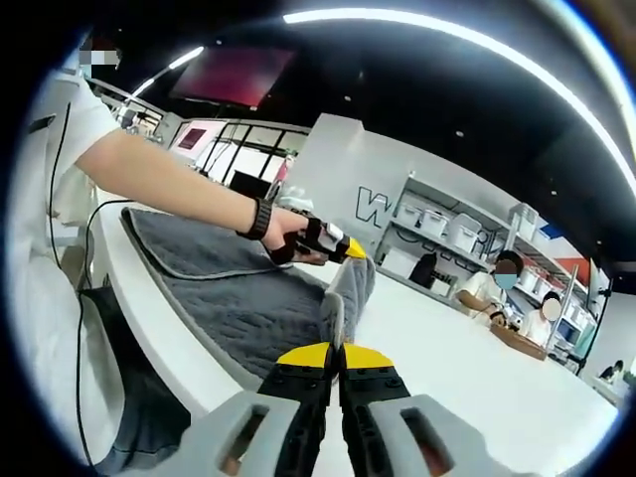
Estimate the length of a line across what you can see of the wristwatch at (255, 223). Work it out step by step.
Actual size ≈ 5.9 cm
Edge pixels: (248, 239), (267, 202)
Apparent size = sqrt((267 - 248)^2 + (239 - 202)^2) = 42 px
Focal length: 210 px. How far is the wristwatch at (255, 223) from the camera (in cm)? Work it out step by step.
Depth = focal length * actual size / apparent size = 210 * 5.9 / 42 = 29.5 cm
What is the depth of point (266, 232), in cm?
28.6
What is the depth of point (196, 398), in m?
0.08
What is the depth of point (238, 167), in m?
4.14
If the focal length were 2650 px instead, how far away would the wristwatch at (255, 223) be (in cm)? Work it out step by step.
Depth = focal length * actual size / apparent size = 2650 * 5.9 / 42 = 372.3 cm
